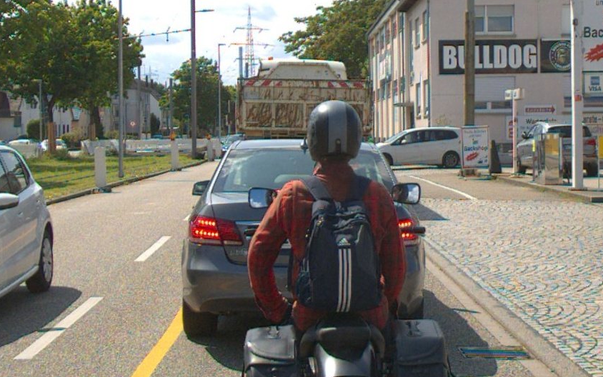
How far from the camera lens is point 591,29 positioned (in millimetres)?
25423

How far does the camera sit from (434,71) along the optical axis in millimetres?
49440

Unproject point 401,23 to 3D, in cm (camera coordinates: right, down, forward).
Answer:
(518, -815, 5924)

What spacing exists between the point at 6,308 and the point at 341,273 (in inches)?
232

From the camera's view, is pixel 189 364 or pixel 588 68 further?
pixel 588 68

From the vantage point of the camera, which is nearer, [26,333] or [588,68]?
[26,333]

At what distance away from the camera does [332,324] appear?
466 centimetres

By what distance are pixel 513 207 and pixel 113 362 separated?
598 inches

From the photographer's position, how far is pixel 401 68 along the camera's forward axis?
63120 mm

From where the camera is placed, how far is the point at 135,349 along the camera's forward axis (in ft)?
27.6

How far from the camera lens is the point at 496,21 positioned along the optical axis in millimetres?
49536

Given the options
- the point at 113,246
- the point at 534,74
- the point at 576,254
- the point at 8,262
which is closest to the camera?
the point at 8,262

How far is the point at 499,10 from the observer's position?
49408mm

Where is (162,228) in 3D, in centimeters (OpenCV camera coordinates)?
(-220, 60, 1836)

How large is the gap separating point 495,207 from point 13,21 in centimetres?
4160

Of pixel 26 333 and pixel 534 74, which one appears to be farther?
pixel 534 74

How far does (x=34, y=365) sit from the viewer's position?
7.81 meters

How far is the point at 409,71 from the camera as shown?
194ft

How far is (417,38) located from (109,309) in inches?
1837

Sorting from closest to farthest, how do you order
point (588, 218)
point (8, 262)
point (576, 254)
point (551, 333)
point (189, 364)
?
point (189, 364) → point (551, 333) → point (8, 262) → point (576, 254) → point (588, 218)

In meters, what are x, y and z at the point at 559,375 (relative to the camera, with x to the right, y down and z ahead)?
(1.67, 1.15, 7.50)

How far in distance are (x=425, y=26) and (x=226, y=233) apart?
45.5 m

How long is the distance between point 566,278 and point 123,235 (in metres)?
7.71
